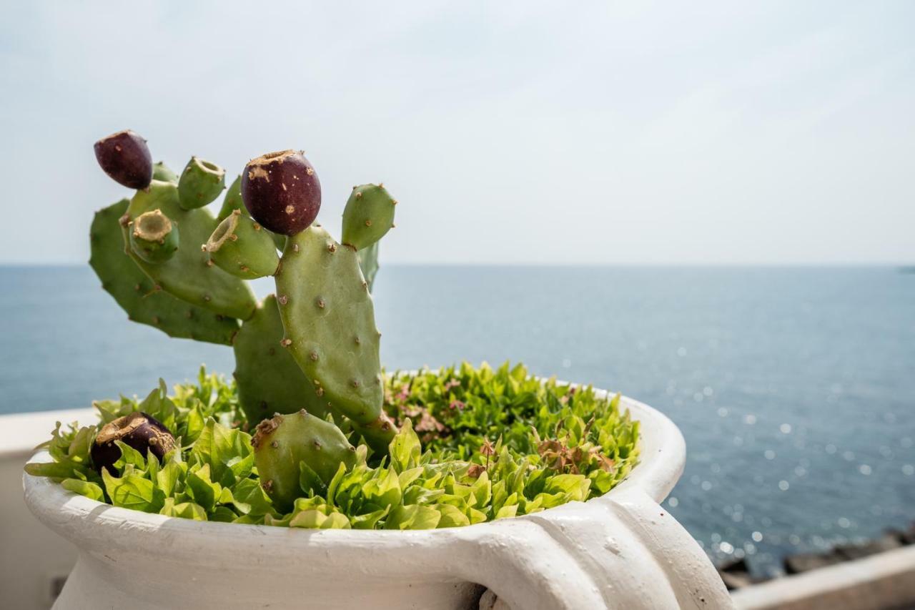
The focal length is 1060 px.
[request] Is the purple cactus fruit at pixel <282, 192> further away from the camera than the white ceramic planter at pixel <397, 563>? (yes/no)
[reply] Yes.
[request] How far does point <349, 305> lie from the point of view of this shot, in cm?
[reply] 79.3 cm, roughly.
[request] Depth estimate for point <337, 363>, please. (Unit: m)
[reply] That's 0.783 m.
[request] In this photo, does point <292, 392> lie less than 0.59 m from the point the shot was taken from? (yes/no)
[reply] No.
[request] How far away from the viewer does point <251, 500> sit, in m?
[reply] That's 0.662 m.
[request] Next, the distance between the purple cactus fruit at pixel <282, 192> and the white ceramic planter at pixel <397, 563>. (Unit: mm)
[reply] Somewhere around 252 mm.
